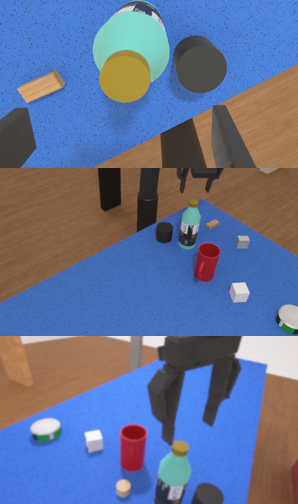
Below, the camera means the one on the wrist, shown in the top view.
how much left or right till im lined up with the block located at [41, 86]
Answer in a sentence. My estimate is 0.15m to the left.
tool tip to the cylinder located at [199, 64], distance please
Tell me briefly. 0.19m in a straight line.
fingers to the bottle how far
Tell me briefly. About 0.04m straight-line.
How far to go forward till I'm level with the block located at [41, 86]? Tell me briefly. 0.19m or so.
